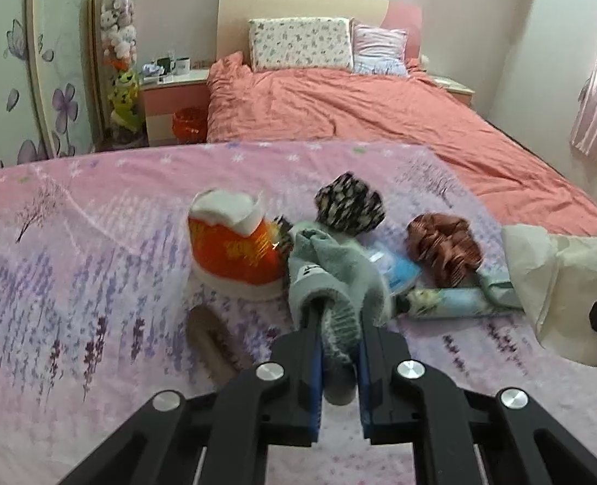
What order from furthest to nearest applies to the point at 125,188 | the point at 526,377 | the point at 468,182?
the point at 468,182 → the point at 125,188 → the point at 526,377

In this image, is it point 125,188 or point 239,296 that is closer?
point 239,296

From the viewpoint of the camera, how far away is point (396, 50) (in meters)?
1.99

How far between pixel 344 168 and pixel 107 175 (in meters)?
0.34

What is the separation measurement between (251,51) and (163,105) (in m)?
0.61

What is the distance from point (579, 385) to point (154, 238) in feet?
1.45

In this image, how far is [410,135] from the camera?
1.26m

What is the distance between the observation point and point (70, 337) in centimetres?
22.7

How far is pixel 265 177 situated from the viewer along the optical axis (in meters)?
0.42

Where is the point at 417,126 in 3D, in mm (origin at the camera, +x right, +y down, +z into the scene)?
(521, -517, 1355)

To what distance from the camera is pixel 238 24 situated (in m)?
1.77

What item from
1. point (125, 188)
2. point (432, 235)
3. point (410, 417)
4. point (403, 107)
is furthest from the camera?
point (403, 107)

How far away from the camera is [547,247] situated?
161mm

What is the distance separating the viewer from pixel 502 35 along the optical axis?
7.255 ft

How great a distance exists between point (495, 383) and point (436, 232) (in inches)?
6.39

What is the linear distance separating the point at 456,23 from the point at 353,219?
2801 millimetres

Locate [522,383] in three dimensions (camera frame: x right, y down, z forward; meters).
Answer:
(0.183, 0.123, 0.217)

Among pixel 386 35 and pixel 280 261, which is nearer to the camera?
pixel 280 261

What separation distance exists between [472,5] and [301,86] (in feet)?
6.09

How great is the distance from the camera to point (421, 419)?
0.06 meters

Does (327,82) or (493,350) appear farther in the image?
(327,82)

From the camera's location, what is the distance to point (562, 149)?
2046mm

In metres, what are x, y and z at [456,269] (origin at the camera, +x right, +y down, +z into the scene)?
(0.144, 0.026, 0.283)
